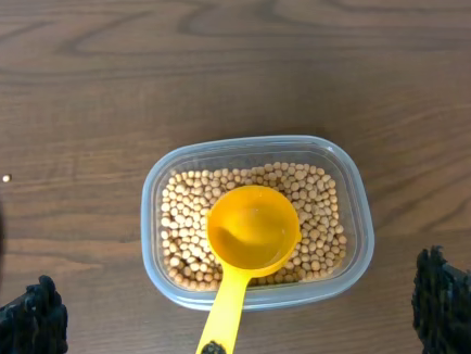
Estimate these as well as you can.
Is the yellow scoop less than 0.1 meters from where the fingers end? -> Nope
